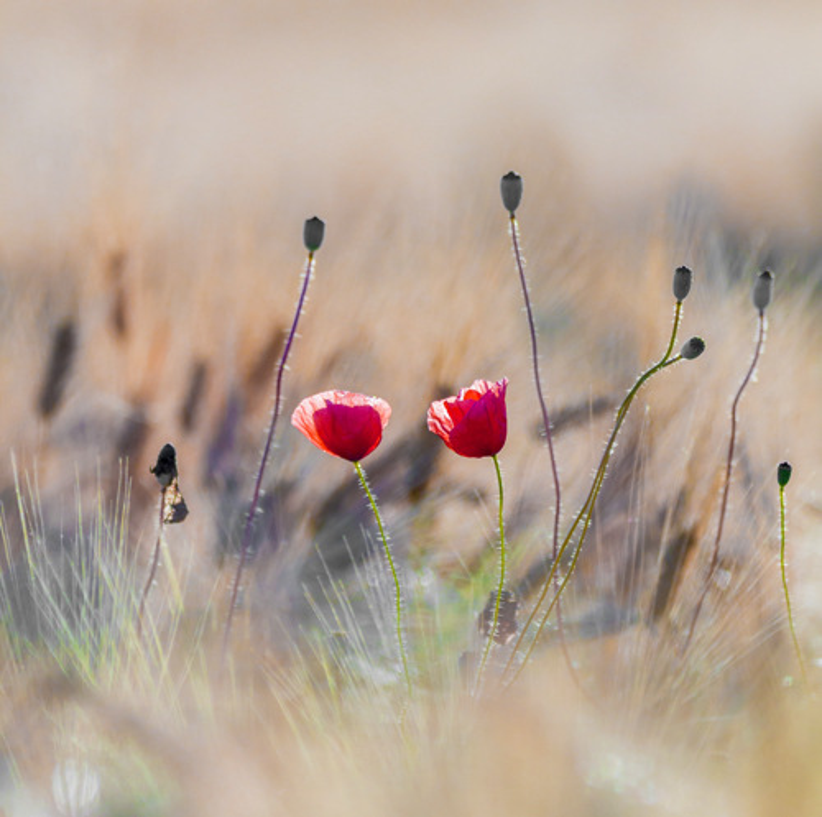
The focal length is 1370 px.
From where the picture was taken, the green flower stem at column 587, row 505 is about 0.637m away.
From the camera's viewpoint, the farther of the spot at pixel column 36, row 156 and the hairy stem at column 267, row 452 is the spot at pixel column 36, row 156.
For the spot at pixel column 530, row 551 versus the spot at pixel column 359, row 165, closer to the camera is the spot at pixel column 530, row 551.
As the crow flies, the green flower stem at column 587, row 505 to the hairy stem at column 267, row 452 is 0.152m.
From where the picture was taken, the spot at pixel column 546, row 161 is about 0.840m away.
